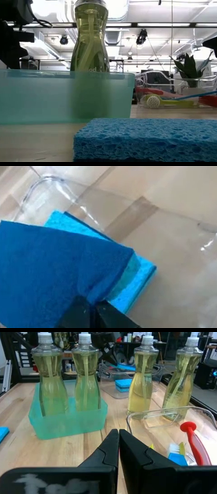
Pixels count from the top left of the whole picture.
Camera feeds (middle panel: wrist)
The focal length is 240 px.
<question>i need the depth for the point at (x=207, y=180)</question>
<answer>24.2 cm from the camera.</answer>
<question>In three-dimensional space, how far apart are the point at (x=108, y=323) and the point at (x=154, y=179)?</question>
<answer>About 20.8 cm apart.</answer>
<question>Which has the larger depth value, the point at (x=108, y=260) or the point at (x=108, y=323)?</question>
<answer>The point at (x=108, y=260) sits farther back.</answer>
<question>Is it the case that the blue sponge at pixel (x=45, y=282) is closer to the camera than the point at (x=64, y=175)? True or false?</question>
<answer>True</answer>
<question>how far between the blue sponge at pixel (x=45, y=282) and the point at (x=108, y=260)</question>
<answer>About 4.4 cm, straight-line.</answer>
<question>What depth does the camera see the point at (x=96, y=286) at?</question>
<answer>Close to 12.7 cm.</answer>
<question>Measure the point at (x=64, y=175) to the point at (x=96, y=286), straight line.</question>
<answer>They're about 20.0 cm apart.</answer>
